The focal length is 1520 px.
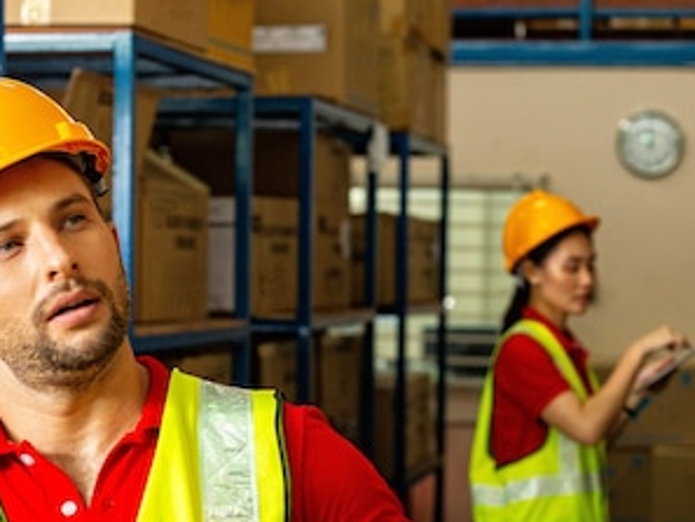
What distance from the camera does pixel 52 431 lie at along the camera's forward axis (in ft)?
7.50

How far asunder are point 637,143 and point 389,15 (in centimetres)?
264

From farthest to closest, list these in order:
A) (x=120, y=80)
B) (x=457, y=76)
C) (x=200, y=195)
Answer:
1. (x=457, y=76)
2. (x=200, y=195)
3. (x=120, y=80)

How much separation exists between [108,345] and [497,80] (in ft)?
22.2

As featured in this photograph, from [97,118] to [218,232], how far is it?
33.6 inches

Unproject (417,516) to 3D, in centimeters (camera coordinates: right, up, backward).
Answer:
(39, -143, -853)

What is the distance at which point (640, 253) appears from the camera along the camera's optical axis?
339 inches

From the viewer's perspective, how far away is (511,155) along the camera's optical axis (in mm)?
8761

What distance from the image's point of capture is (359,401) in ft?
21.7

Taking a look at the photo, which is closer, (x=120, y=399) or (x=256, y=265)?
(x=120, y=399)

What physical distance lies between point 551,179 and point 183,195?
4.52 metres

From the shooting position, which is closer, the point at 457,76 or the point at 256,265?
the point at 256,265

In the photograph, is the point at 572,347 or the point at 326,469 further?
the point at 572,347

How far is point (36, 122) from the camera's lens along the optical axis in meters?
2.31

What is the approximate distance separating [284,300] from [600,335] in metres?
3.48

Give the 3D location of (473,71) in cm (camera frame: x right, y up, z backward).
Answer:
(73, 110, -884)

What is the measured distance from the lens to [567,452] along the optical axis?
484 centimetres

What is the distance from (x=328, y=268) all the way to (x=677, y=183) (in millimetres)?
3341

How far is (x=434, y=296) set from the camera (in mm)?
7908

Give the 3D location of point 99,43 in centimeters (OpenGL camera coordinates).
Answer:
(-63, 55, -389)

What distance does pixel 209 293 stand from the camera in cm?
495

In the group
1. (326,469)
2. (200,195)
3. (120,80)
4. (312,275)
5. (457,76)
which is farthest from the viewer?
(457,76)

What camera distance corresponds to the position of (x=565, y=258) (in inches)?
200
